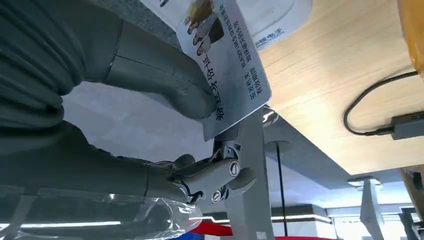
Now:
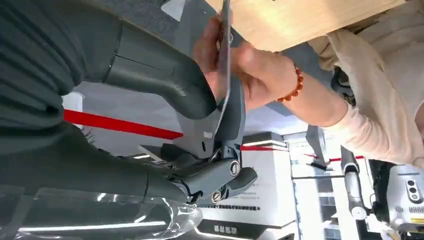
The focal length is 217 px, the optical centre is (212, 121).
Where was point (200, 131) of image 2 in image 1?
[253, 231]
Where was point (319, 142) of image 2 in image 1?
[378, 226]
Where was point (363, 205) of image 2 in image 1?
out of view
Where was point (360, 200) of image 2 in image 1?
out of view
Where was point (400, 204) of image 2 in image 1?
out of view
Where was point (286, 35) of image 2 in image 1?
[389, 159]
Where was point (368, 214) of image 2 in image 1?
out of view
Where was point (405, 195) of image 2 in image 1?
out of view
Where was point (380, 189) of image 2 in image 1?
out of view
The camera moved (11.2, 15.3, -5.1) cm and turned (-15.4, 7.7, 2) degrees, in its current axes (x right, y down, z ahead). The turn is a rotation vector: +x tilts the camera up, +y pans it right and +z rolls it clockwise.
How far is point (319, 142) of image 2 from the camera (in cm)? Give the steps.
Same point in image 1: (378, 226)
Lens distortion: small
Without the rotation = (378, 226) rotated by (15.4, -7.7, -2) degrees = (327, 151)
Parallax in y = 151 - 142 = 9 px, too small to triangulate
Depth ≈ 326.5 cm
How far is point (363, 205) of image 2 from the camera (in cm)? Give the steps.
Same point in image 1: out of view, so can't triangulate
Depth ≈ 145.5 cm
